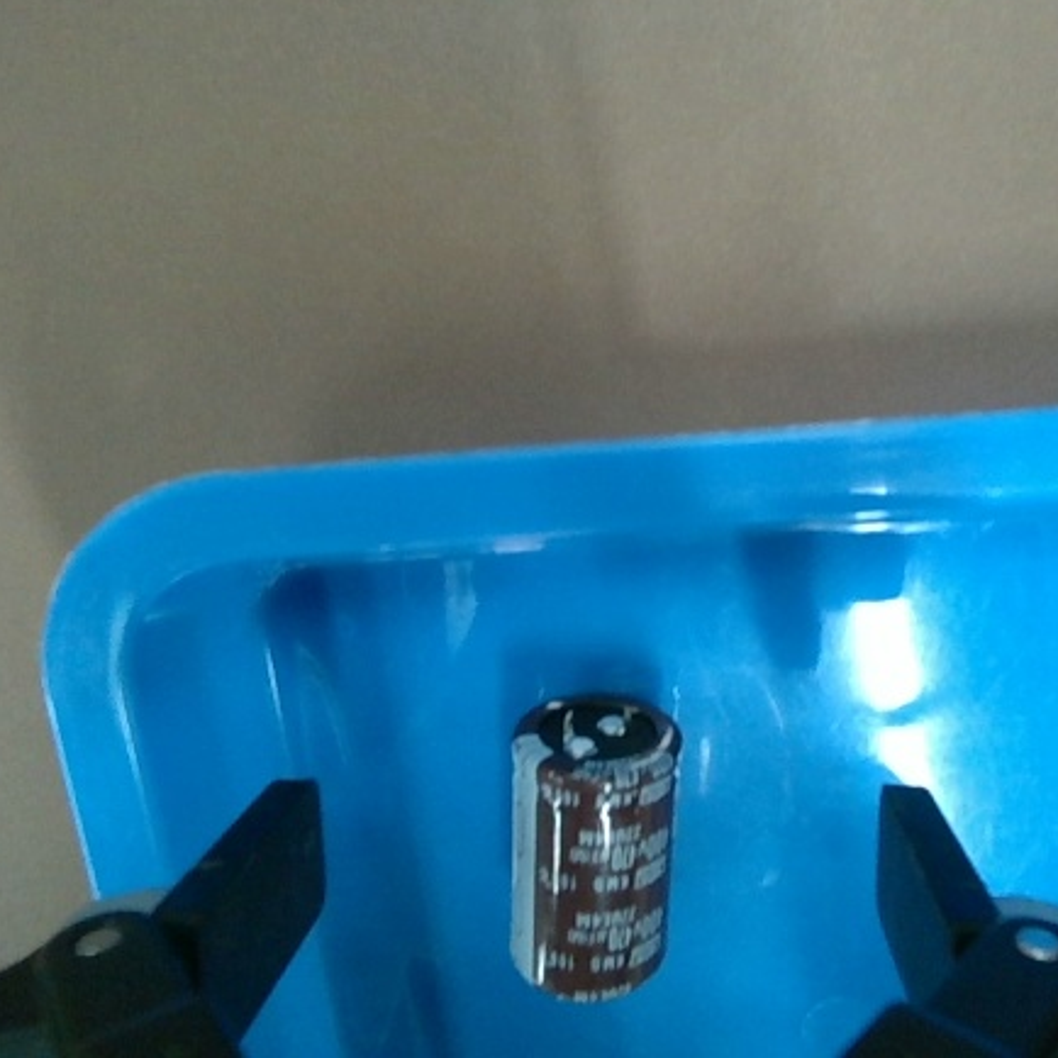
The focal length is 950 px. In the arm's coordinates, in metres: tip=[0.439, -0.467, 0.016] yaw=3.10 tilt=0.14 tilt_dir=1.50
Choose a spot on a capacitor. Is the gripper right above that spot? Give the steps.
Capacitor: at (596, 883)
Going straight down, the gripper lands at: (599, 840)
Offset right in the picture ≈ 0.000 m
Offset up in the picture ≈ -0.005 m
Picture right, in the arm's axes = (cos(yaw), sin(yaw)) = (cos(3.10), sin(3.10)) = (-0.999, 0.042)
Picture up, in the arm's axes = (-sin(yaw), cos(yaw)) = (-0.042, -0.999)
Move = offset right × picture right + offset up × picture up = 0.000 × (-0.999, 0.042) + (-0.005) × (-0.042, -0.999) = (0.000, 0.005) m
New position = tip + move = (0.439, -0.467) + (0.000, 0.005) = (0.439, -0.462) m
Length of the move = √(0.000² + 0.005²) = 0.005 m
Lined up (within 0.02 m)? 0.005 < 0.02, so yes
